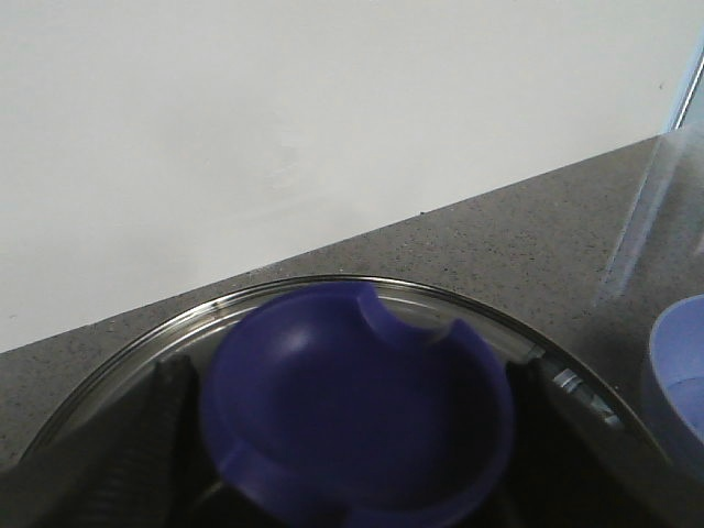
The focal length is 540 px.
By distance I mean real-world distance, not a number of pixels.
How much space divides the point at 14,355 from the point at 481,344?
34.7cm

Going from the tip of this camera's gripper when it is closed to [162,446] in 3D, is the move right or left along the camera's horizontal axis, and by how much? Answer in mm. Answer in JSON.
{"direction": "left", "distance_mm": 32}

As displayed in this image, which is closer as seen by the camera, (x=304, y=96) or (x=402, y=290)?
(x=402, y=290)

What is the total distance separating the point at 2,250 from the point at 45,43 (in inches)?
4.90

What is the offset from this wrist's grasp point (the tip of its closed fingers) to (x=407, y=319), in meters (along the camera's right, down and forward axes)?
(0.020, -0.005, 0.081)

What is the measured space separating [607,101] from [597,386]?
1.581ft

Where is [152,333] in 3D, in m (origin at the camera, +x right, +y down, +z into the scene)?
(-0.068, 0.031, 0.185)

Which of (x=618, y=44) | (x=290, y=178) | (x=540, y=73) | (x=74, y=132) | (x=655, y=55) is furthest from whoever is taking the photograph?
(x=655, y=55)

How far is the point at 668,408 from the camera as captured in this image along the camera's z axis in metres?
0.27

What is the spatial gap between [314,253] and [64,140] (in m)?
0.21

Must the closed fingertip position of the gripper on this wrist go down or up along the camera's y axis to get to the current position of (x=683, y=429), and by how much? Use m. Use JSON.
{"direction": "down", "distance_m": 0.055}

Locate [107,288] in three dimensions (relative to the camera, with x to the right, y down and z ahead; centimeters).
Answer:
(-16.7, 3.2, 37.2)

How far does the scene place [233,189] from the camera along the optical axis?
0.38 meters

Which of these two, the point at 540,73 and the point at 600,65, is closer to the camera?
the point at 540,73

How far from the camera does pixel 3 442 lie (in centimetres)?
30.7

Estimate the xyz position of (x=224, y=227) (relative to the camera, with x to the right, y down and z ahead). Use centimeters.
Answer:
(-9.3, -1.1, 39.5)

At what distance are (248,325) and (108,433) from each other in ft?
0.14

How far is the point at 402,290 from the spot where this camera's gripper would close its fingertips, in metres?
0.09

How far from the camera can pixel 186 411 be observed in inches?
4.11

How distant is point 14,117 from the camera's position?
28.5 cm

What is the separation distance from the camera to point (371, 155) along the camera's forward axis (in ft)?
1.42

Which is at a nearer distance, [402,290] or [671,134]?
[402,290]

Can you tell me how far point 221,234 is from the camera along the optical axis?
0.40 m

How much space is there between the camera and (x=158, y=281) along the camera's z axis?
1.282ft

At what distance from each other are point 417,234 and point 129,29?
0.929 feet

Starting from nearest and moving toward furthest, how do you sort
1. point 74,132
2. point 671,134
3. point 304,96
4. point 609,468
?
point 609,468 < point 74,132 < point 304,96 < point 671,134

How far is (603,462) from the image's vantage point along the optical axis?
0.08m
